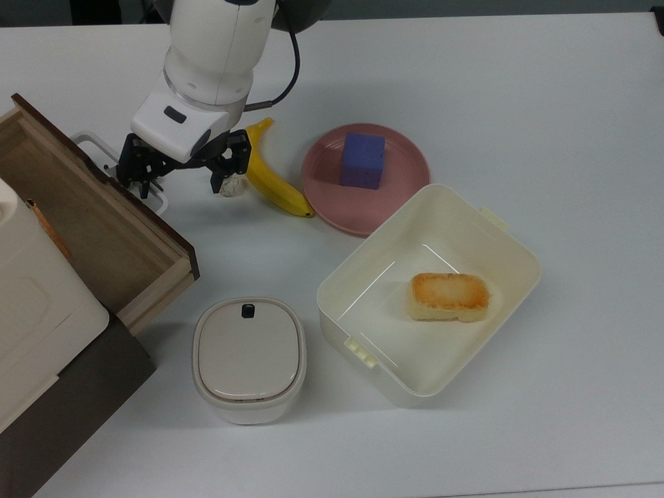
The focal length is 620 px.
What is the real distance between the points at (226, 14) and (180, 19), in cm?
5.2
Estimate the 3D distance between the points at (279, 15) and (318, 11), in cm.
3.9
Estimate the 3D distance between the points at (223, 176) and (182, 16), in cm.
27.0
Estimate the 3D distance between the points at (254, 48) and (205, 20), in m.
0.05
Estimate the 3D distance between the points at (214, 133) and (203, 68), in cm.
8.3
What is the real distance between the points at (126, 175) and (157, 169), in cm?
3.5
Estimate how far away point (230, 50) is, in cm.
53.3
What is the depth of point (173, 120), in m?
0.59
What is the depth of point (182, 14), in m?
0.52
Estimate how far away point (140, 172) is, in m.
0.73
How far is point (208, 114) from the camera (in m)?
0.60
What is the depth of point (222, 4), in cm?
49.8
